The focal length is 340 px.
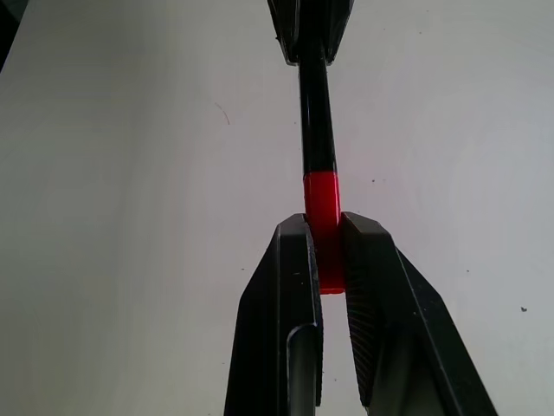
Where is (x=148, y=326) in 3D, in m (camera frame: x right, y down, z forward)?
(-0.049, 0.047, 0.134)

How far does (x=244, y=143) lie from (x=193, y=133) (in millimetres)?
27

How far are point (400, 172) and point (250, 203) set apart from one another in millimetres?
89

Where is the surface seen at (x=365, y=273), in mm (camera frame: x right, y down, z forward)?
(19, 13, 70)

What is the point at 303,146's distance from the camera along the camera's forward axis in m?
0.103

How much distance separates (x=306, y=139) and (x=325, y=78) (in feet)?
0.073

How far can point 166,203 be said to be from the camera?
6.20 inches

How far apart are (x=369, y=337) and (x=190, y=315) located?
0.091 metres

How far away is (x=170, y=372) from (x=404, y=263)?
101 millimetres

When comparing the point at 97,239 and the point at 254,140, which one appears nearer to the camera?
the point at 97,239

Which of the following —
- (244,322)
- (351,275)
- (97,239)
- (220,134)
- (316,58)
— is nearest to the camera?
(244,322)

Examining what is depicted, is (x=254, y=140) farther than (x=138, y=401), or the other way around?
(x=254, y=140)

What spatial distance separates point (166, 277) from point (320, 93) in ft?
0.314

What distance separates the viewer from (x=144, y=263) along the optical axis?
0.472 ft

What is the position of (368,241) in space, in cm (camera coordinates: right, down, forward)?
(2.1, 0.7, 7.5)

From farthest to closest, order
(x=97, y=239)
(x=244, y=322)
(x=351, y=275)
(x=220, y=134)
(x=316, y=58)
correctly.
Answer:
1. (x=220, y=134)
2. (x=97, y=239)
3. (x=316, y=58)
4. (x=351, y=275)
5. (x=244, y=322)

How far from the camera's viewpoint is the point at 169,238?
15.1cm

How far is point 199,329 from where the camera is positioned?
137 millimetres

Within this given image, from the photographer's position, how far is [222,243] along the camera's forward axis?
0.155 m

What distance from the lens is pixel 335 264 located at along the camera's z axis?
9.1 centimetres

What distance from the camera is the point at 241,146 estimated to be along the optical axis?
7.06 inches

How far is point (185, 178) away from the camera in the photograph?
16.5 centimetres

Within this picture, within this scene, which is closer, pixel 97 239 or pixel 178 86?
pixel 97 239
